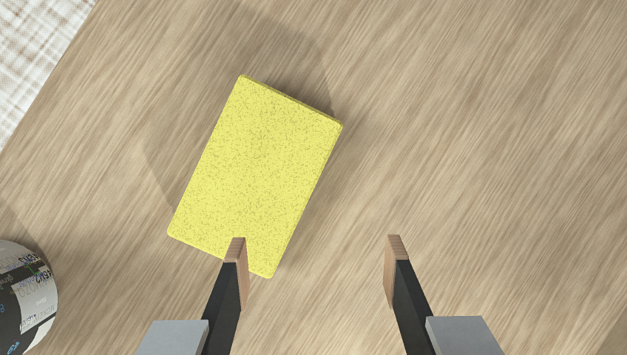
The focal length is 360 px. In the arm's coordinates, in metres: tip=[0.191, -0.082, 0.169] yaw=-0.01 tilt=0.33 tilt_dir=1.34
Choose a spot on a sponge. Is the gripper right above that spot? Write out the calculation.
Sponge: at (255, 174)
Spot straight below the gripper: (304, 222)
Offset right in the picture ≈ -0.029 m
Offset up in the picture ≈ 0.033 m
Picture right, in the arm's axes = (cos(yaw), sin(yaw)) = (cos(-0.01), sin(-0.01)) = (1.000, -0.010)
Picture up, in the arm's axes = (-sin(yaw), cos(yaw)) = (0.010, 1.000)
Move = offset right × picture right + offset up × picture up = -0.029 × (1.000, -0.010) + 0.033 × (0.010, 1.000) = (-0.029, 0.033) m
Goal = tip + move = (0.191, -0.082) + (-0.029, 0.033) = (0.162, -0.049) m
Length of the move = √((-0.029)² + 0.033²) = 0.044 m
Lined up (within 0.02 m)? 0.044 ≥ 0.02, so no
